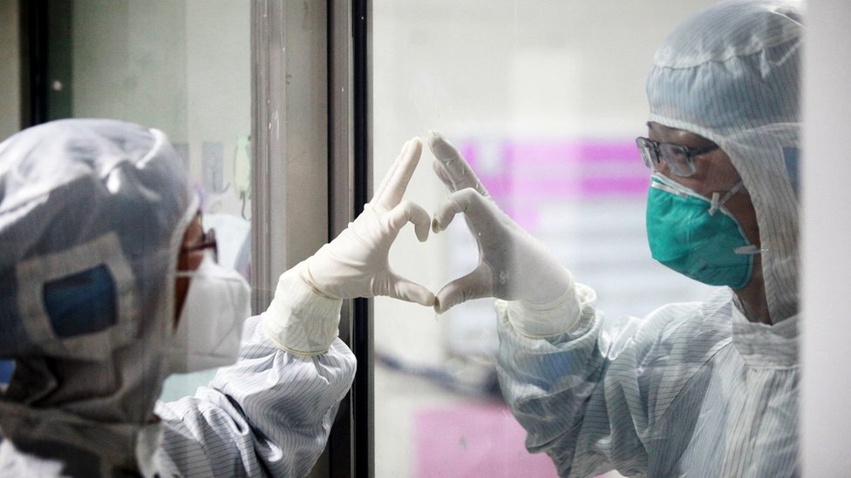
Comparing how far the eyeglasses at [670, 156] and the spot at pixel [286, 250] are from the camera, the farther is the spot at pixel [286, 250].
From the viewpoint of this photo, the white latex glove at [501, 255] is 116.8 cm away.
The depth of the spot at pixel [108, 409] is 97.7 cm.
Relative to the camera, the white face mask at [210, 319] sits at a depth of 104.6 cm.
The photo places the spot at pixel [415, 46] at a depth of 132.5 cm.
The scene depth at the green surgical mask at [697, 235] is 104.3 cm.
Seen from the camera, the spot at pixel [72, 306] lies at a depth of 94.1 cm.
